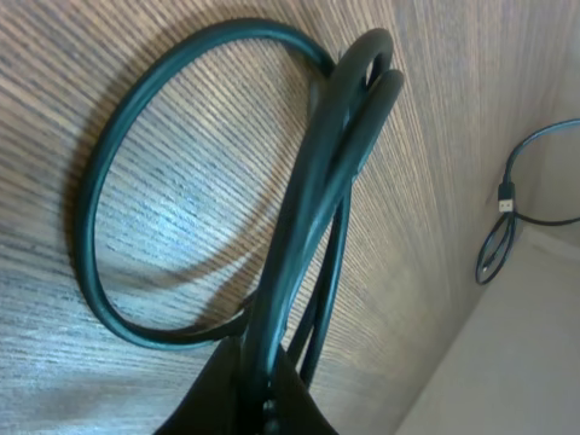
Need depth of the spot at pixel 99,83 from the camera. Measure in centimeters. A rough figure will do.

9 centimeters.

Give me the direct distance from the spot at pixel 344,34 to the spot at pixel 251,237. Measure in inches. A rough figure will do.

3 inches.

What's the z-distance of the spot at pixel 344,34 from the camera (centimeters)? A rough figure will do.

15 centimeters.

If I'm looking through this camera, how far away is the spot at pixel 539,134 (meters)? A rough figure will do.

0.50 meters.

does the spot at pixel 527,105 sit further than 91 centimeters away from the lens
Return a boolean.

False

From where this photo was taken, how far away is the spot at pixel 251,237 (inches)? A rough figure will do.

6 inches.

